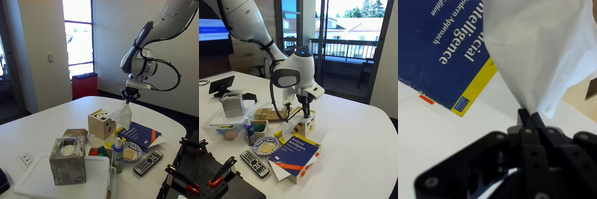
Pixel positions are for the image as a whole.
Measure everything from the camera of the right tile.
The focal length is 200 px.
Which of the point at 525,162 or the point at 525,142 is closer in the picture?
the point at 525,162

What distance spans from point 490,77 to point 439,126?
14.3 cm

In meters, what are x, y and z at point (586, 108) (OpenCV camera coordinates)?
(0.132, 0.013, 0.307)

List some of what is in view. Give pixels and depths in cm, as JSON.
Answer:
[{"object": "tissue", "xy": [543, 49], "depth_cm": 15.7}]

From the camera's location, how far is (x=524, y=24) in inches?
6.24

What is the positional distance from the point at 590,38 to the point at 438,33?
0.660ft

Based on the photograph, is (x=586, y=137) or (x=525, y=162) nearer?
(x=525, y=162)

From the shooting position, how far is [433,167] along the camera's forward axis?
9.4 centimetres

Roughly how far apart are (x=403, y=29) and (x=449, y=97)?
4.56 inches

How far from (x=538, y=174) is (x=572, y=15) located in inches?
4.79

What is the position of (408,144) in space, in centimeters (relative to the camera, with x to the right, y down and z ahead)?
(-16.9, 8.4, 37.7)

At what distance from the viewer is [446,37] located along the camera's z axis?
28.5cm

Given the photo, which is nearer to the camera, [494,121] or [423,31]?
[423,31]

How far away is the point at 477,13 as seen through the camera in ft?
0.935

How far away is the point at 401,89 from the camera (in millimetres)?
292

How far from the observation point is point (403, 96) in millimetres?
296

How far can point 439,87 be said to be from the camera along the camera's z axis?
30.8cm

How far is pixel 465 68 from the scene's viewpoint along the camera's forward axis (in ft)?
1.020
